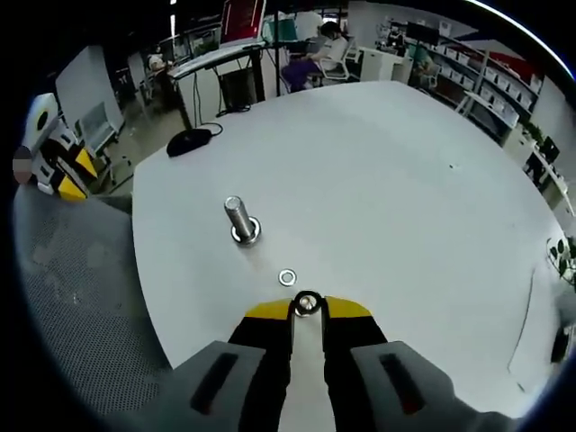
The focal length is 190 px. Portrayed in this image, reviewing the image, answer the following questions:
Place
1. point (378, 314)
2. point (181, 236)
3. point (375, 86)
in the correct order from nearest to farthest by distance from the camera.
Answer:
1. point (378, 314)
2. point (181, 236)
3. point (375, 86)

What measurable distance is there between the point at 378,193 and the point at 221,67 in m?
1.98

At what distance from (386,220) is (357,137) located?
205 mm

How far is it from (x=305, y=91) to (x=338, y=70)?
1878 mm

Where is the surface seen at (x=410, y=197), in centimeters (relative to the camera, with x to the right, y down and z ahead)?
(17.4, -2.8, 26.3)

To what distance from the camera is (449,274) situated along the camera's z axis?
0.19 m

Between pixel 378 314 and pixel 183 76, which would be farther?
pixel 183 76

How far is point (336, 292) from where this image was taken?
188 mm

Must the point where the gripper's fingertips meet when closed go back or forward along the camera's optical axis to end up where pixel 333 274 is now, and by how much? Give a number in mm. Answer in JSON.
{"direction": "forward", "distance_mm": 73}

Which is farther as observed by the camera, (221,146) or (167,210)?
(221,146)

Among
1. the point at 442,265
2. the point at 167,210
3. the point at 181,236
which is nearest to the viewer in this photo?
the point at 442,265

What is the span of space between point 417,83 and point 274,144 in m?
4.65

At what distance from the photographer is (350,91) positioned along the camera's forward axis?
545 mm

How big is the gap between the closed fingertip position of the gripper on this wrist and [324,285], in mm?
71

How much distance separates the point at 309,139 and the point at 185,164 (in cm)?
25.2

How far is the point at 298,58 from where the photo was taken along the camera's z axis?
1.85 m

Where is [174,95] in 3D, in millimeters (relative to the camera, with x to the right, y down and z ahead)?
(-2459, -2326, 2534)

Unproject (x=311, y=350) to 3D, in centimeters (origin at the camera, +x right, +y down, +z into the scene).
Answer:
(1.1, 13.5, 15.4)

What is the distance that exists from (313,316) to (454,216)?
0.28 metres

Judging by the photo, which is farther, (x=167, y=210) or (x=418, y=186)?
(x=418, y=186)

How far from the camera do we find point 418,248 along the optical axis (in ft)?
0.70

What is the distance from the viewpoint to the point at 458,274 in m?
0.19

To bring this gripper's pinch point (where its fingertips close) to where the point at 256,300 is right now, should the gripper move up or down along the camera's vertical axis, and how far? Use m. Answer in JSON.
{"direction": "down", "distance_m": 0.035}

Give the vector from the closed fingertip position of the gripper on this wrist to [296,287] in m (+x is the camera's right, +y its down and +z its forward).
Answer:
(-0.015, 0.022, 0.065)

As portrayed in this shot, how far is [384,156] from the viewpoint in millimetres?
322

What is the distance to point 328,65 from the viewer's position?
170.6cm

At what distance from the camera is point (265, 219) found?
0.799ft
